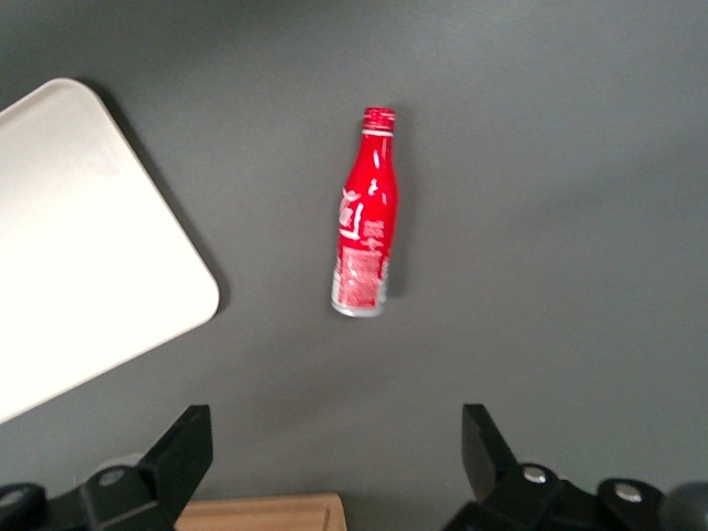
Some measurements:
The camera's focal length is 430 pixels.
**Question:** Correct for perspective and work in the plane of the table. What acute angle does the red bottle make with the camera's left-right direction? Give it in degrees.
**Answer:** 84 degrees

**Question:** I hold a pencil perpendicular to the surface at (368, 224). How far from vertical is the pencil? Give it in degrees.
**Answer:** 8 degrees

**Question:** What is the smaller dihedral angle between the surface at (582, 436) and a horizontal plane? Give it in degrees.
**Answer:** 0 degrees

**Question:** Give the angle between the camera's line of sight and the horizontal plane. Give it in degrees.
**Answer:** 74 degrees

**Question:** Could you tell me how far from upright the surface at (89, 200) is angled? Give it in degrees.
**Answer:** 90 degrees

